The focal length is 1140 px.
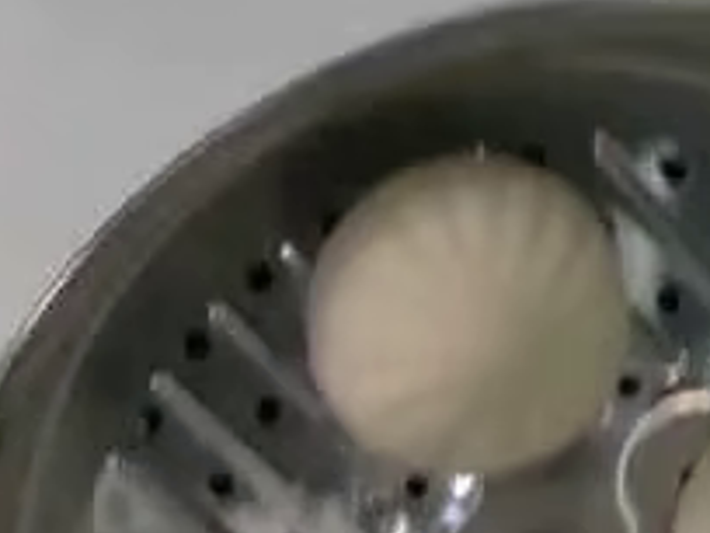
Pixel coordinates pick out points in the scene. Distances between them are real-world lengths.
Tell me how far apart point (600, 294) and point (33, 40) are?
0.258 m

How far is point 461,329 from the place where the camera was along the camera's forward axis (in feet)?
0.800

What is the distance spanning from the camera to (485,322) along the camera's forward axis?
0.244 m

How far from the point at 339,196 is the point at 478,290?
0.057 metres

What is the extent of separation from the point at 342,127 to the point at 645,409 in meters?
0.107

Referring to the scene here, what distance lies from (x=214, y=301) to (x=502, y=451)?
0.271ft

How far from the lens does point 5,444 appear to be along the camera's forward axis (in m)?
0.235

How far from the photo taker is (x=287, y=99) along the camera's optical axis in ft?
0.714

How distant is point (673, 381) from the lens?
29.7 cm

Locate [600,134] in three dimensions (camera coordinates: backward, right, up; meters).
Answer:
(-0.294, 0.062, 0.033)

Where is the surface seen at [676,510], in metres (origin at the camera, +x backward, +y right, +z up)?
(-0.298, 0.085, -0.065)

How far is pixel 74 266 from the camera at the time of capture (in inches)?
8.43

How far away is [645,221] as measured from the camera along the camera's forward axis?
0.969 ft

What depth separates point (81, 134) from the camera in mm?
428

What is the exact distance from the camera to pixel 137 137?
1.409 feet

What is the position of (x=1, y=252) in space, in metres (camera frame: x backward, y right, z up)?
(-0.429, -0.133, 0.005)
